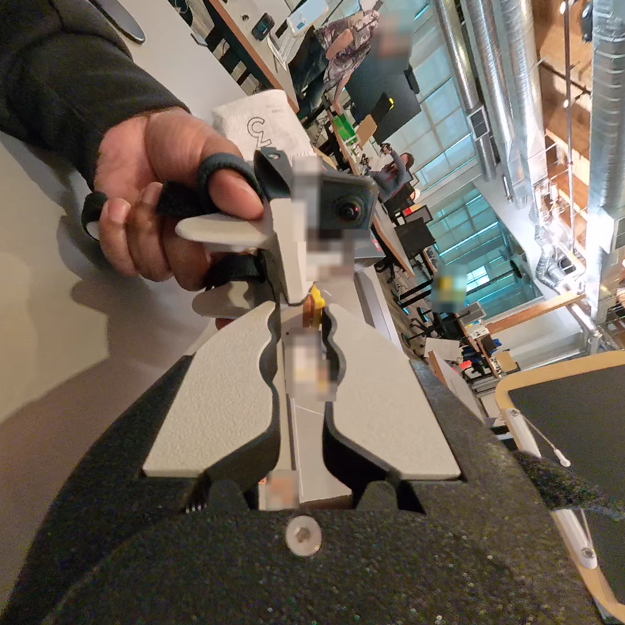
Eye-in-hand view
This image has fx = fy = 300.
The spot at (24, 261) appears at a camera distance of 0.17 m.
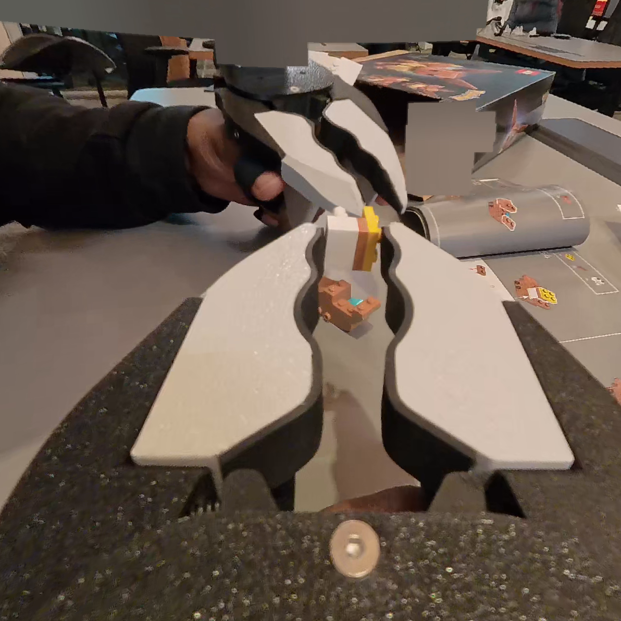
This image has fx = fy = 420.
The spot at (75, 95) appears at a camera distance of 2.11 m.
